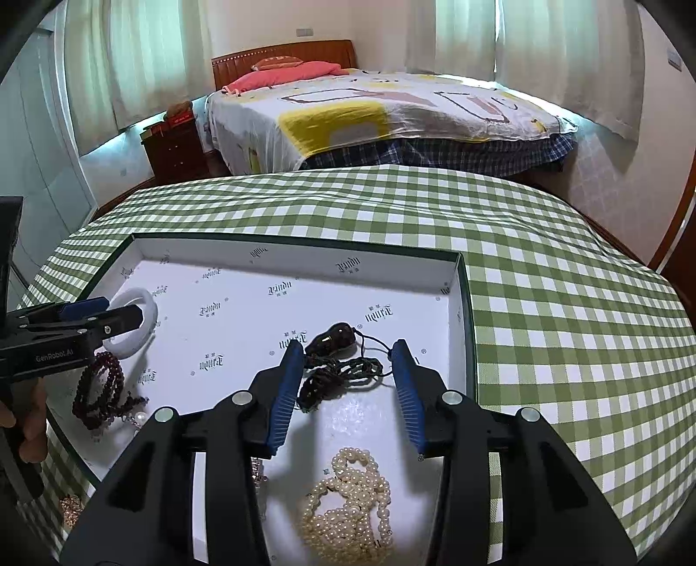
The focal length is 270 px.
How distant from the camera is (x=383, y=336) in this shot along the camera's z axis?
0.546 feet

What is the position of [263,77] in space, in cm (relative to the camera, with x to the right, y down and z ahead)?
(-61.2, -147.3, 146.1)

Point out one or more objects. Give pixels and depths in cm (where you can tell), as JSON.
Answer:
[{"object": "dark pendant", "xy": [329, 340], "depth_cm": 15.2}, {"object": "tangled black cord", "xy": [344, 375]}, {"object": "pearl strand", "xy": [348, 510]}]

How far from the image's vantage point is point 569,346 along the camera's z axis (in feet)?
0.48

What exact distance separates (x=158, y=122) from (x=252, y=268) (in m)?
2.16

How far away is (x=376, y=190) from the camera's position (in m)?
0.34

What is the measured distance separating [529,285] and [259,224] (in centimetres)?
26.0

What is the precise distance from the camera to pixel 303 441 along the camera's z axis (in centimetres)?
12.3

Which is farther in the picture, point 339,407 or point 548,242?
point 548,242

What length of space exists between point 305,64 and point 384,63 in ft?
2.31

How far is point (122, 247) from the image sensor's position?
21.6 centimetres

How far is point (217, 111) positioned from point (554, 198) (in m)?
1.54

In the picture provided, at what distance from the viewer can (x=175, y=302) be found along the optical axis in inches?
7.75

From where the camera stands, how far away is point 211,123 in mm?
1413

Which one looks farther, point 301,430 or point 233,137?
point 233,137

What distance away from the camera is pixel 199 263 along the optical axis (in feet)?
0.74

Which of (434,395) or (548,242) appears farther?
(548,242)

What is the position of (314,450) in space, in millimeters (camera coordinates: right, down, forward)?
(-18, 89, 120)
